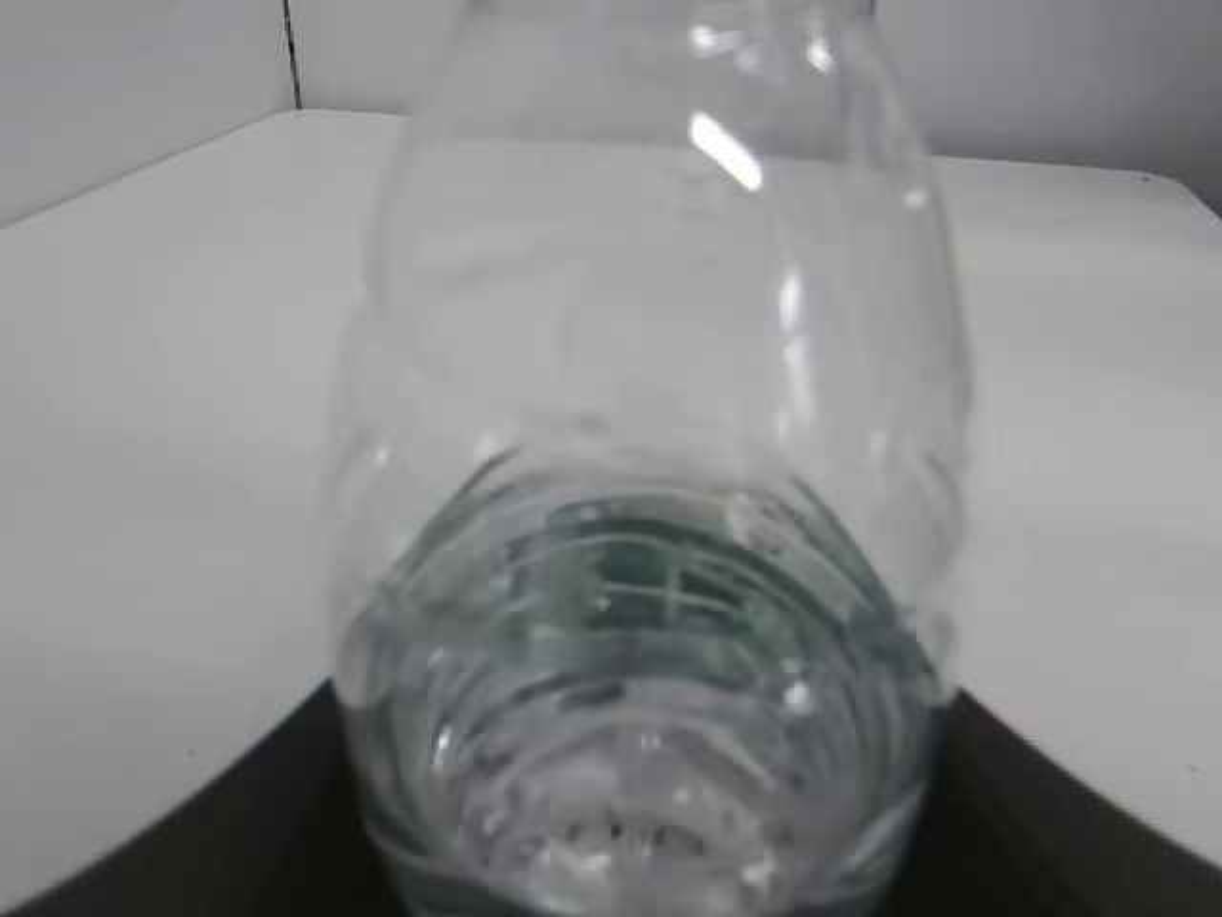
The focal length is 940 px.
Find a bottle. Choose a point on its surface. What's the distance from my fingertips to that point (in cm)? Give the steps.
Where the fingertips would meet: at (632, 705), depth ≈ 12.0 cm
Bottle: at (655, 392), depth ≈ 33.2 cm
Forward = object depth - fingertip depth = 33.2 - 12.0 = 21.2 cm
Right of the fingertips ≈ 1.3 cm
Down from the fingertips ≈ -4.8 cm
Straight-line distance = √(forward² + right² + down²) = √(21.2² + 1.3² + (-4.8)²) = 21.8 cm
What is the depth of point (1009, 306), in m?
0.40
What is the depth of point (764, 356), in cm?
35.7
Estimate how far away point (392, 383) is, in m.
0.33
